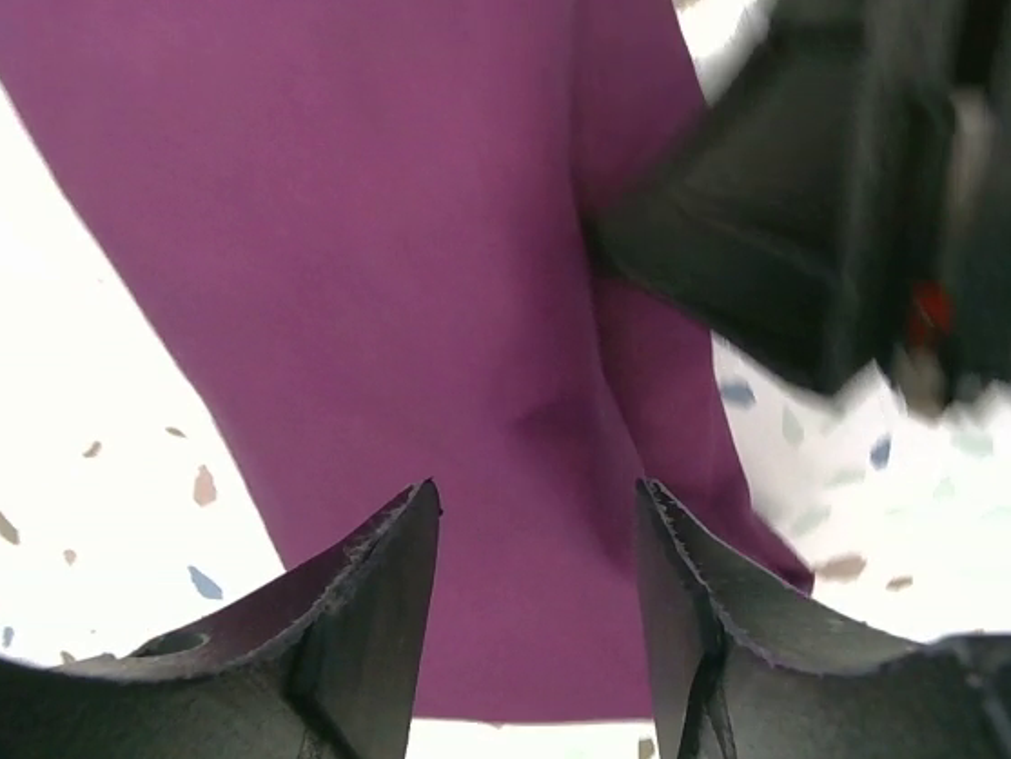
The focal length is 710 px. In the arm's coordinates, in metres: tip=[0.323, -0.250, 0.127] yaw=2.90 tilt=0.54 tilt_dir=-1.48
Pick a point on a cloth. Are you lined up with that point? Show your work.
Cloth: pixel (336, 144)
Spot straight below the gripper: (597, 363)
Error right in the image ≈ -0.077 m
Error up in the image ≈ 0.066 m
Image right, in the arm's axes = (cos(yaw), sin(yaw)) = (cos(2.90), sin(2.90)) = (-0.971, 0.239)
Image up, in the arm's axes = (-sin(yaw), cos(yaw)) = (-0.239, -0.971)
Move = error right × image right + error up × image up = -0.077 × (-0.971, 0.239) + 0.066 × (-0.239, -0.971) = (0.059, -0.082) m
Goal = tip + move = (0.323, -0.250) + (0.059, -0.082) = (0.382, -0.332) m
Length of the move = √(0.059² + (-0.082)²) = 0.101 m
Lined up (within 0.02 m)? 0.101 ≥ 0.02, so no
